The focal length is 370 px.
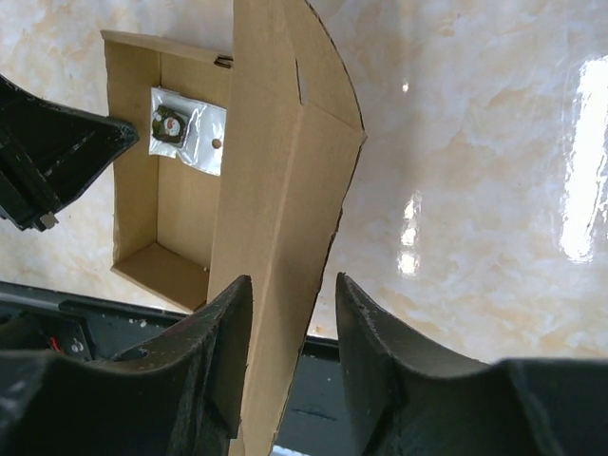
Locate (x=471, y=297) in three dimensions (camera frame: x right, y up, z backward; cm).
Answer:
(11.1, -4.4, -24.6)

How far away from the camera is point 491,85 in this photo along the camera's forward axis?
7.91 inches

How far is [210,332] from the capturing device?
8.7 centimetres

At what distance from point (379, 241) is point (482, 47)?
0.129 metres

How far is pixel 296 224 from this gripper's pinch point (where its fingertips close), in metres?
0.024

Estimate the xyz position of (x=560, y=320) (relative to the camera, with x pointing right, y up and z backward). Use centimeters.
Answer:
(15.9, -5.5, -22.8)

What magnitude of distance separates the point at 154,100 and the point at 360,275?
0.205 m

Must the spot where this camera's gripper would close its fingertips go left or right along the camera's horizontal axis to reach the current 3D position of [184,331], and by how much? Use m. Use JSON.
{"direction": "left", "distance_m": 0.025}

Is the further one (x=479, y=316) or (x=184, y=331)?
(x=479, y=316)

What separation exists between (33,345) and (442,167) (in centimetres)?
51.6

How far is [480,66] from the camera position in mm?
200

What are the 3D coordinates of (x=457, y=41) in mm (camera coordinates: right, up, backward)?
(83, 103, -200)

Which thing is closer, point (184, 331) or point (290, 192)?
point (184, 331)

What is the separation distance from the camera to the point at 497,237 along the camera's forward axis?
0.227 m

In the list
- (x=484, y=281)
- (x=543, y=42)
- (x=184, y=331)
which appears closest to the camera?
(x=184, y=331)

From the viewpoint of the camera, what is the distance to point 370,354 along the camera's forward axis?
0.259ft

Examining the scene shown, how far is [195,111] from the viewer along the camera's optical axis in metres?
0.279

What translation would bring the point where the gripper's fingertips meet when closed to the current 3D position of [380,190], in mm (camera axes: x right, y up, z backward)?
(54, 47, -97)

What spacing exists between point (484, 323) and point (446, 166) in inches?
4.30

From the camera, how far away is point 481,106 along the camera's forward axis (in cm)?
20.6

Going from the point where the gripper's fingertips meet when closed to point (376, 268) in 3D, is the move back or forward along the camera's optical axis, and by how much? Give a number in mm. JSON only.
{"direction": "forward", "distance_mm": 118}

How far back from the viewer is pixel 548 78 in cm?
19.0

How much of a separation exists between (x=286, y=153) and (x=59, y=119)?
15.9 cm

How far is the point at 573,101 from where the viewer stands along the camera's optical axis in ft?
0.620

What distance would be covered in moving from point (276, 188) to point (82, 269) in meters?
0.357

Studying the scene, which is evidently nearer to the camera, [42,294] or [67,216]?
[67,216]

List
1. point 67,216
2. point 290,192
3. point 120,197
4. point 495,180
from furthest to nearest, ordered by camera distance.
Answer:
1. point 67,216
2. point 120,197
3. point 495,180
4. point 290,192
